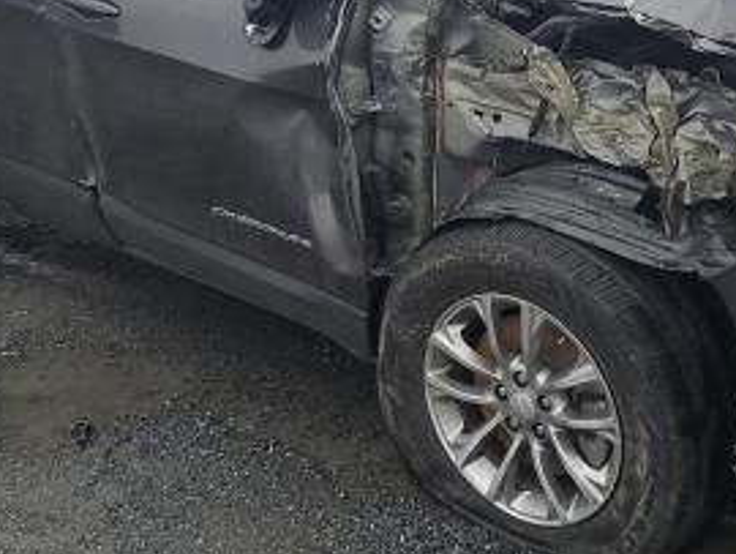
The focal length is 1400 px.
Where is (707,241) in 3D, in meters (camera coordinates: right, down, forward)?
(0.66, -0.07, 2.67)

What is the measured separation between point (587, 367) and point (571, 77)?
0.60 m

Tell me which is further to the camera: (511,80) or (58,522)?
(58,522)

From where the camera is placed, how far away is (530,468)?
3.16 metres

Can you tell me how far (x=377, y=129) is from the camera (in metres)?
3.18

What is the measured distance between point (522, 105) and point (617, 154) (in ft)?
0.83

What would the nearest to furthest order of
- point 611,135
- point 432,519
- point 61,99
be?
point 611,135
point 432,519
point 61,99

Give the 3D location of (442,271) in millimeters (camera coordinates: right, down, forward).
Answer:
(163, -12, 3041)

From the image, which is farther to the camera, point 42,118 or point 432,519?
point 42,118

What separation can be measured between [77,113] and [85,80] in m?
0.13

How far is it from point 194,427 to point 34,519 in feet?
1.73

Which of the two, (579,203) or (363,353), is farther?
(363,353)

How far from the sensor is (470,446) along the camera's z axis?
321 centimetres

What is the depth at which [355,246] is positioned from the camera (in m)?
3.34

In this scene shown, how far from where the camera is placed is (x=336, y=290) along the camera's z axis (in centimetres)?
345

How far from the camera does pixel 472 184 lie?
3.11 metres

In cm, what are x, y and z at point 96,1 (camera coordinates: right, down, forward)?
(-72, -73, 376)

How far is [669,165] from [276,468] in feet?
4.80

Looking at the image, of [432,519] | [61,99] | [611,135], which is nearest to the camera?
[611,135]

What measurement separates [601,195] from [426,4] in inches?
23.2

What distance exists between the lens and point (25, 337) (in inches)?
181

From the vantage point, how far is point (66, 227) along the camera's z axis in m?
4.33

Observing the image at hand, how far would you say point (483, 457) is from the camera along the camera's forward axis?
10.6 feet
